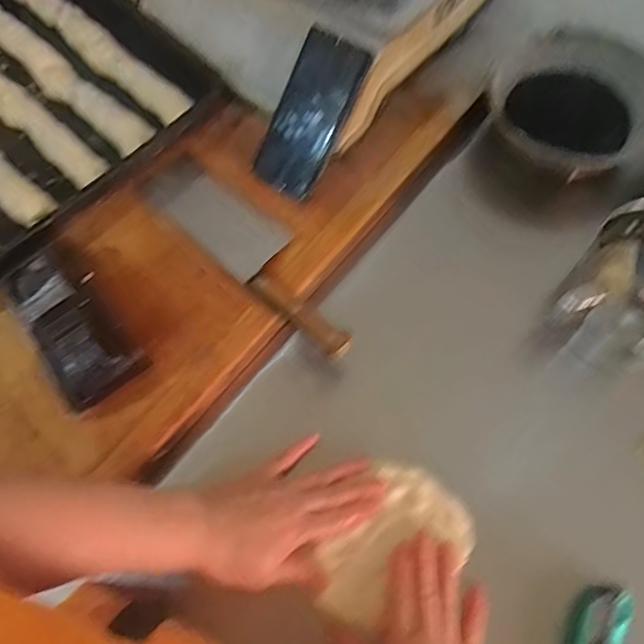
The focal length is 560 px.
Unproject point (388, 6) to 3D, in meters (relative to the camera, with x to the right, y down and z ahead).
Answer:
(0.067, -0.317, 0.562)

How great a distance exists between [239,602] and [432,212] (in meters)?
0.502

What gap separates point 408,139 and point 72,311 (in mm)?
408

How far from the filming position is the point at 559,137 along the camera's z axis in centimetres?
67.7

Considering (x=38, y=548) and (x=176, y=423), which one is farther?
(x=176, y=423)

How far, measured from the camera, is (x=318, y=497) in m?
0.494

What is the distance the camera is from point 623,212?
53.1 centimetres

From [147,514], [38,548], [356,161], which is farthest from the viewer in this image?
[356,161]

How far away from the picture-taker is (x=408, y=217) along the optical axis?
27.90 inches

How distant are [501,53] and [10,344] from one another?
2.082ft

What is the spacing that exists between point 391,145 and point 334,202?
4.15 inches

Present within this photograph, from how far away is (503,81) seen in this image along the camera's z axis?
68.0 cm

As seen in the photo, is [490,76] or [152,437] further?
[490,76]

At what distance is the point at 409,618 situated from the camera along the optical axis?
1.471 feet

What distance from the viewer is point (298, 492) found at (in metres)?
0.492

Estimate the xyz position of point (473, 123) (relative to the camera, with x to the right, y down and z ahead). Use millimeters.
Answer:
(179, -234, 659)

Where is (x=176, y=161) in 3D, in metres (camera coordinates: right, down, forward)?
(-0.164, -0.182, 0.630)

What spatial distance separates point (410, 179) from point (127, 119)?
321 millimetres

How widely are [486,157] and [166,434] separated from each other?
1.646 feet

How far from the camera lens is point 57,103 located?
693 mm

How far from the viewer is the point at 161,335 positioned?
54.8 centimetres

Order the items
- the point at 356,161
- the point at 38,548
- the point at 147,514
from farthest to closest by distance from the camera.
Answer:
the point at 356,161, the point at 147,514, the point at 38,548

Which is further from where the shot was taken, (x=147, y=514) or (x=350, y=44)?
(x=350, y=44)
